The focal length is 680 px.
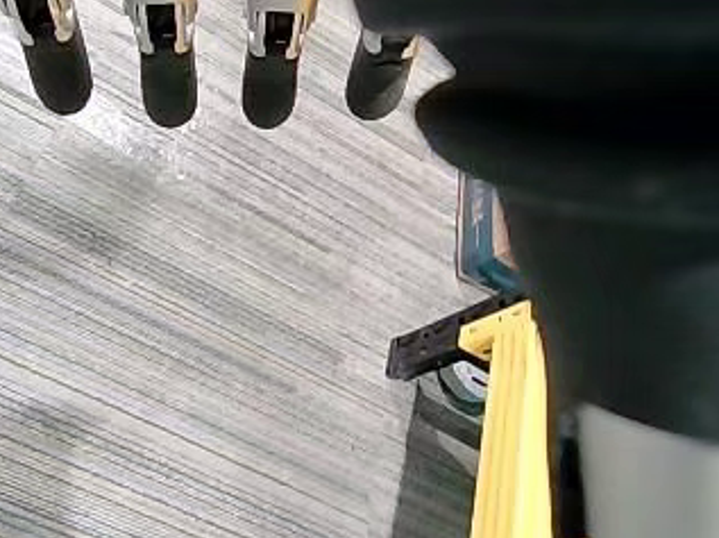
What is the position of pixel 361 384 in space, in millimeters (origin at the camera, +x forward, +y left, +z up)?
(750, -1, -123)

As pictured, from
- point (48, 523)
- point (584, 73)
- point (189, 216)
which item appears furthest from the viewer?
point (189, 216)

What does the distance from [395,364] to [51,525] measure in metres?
0.390

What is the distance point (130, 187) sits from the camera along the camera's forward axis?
661 millimetres

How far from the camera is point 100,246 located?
625mm

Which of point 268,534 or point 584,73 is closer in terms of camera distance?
point 584,73

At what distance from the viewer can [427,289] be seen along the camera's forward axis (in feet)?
2.784

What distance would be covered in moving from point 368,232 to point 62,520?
454 millimetres

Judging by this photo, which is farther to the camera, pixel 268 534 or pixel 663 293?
pixel 268 534

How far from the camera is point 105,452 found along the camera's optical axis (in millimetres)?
576

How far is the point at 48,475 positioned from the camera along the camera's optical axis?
0.544 m

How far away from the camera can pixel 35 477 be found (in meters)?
0.538

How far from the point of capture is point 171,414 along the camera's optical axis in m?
0.620

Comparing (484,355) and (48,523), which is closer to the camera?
(48,523)

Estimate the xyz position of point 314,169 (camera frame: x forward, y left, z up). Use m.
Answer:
(0.809, 0.053, 0.118)

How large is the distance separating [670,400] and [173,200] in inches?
26.26

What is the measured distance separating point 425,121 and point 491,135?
1.0cm

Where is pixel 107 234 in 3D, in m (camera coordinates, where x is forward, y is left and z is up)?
(0.633, 0.243, 0.031)

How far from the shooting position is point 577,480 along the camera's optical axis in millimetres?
77

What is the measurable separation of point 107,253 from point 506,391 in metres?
0.397

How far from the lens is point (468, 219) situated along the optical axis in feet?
3.050

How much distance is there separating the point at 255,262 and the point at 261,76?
561mm

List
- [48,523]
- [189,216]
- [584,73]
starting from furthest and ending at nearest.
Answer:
[189,216] → [48,523] → [584,73]
